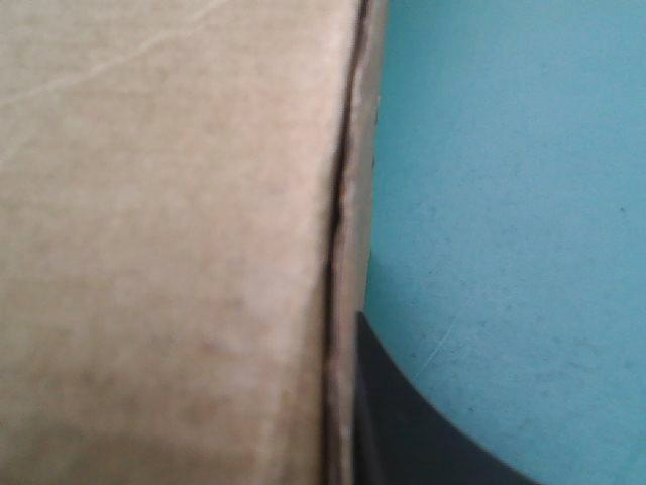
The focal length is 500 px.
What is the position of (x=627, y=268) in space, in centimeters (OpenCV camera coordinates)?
(13.0, 2.1, 21.5)

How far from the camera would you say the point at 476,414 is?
0.20 meters

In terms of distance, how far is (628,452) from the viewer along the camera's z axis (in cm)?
19.1

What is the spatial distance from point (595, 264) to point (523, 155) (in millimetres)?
59

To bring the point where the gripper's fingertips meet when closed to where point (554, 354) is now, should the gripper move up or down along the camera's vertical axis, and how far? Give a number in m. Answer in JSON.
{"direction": "down", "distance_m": 0.024}

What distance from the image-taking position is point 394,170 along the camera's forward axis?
25.0 centimetres

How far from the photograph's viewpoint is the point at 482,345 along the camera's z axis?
21.4 cm

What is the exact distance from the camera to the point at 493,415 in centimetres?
20.4

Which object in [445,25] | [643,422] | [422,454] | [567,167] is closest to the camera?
[422,454]

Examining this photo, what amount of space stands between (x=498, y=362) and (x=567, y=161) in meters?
0.10

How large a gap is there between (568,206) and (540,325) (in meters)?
0.06

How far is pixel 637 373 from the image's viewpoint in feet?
0.66

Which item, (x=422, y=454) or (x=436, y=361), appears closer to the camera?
(x=422, y=454)

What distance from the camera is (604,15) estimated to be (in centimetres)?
25.9

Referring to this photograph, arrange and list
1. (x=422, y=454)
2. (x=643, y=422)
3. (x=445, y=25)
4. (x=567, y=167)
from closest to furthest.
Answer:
(x=422, y=454)
(x=643, y=422)
(x=567, y=167)
(x=445, y=25)

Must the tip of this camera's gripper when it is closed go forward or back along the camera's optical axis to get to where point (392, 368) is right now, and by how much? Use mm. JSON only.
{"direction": "back", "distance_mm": 29}

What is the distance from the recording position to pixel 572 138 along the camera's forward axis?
0.24 meters

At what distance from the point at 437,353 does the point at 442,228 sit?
57 millimetres

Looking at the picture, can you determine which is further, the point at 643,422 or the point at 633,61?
the point at 633,61

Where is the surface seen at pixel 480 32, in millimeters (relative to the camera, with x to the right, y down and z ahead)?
(85, -100, 269)

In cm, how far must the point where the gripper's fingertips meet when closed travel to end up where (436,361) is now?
10.8

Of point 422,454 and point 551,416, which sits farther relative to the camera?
point 551,416

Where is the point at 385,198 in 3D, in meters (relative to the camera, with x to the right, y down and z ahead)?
(0.031, -0.010, 0.246)

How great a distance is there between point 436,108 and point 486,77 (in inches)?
1.19

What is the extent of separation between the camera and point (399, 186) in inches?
9.71

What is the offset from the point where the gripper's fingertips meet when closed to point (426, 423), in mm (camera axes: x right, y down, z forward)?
(14, -2, -47)
